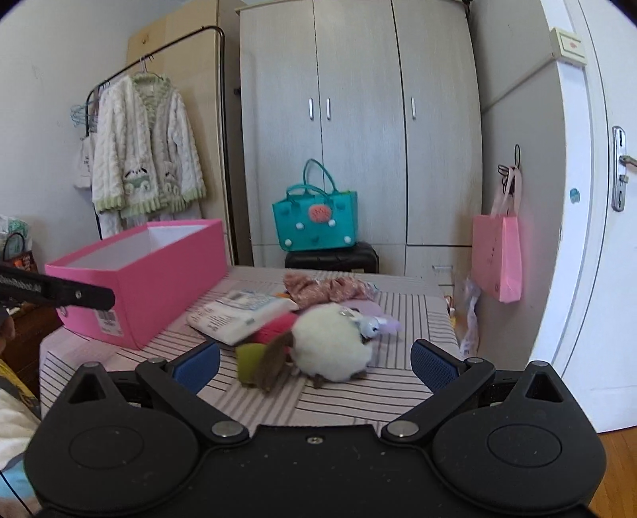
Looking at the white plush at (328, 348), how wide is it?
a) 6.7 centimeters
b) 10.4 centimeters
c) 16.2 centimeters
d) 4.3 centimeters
a
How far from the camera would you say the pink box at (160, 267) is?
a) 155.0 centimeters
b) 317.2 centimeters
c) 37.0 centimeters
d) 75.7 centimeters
c
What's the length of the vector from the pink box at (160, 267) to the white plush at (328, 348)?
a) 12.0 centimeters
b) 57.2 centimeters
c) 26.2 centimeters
c
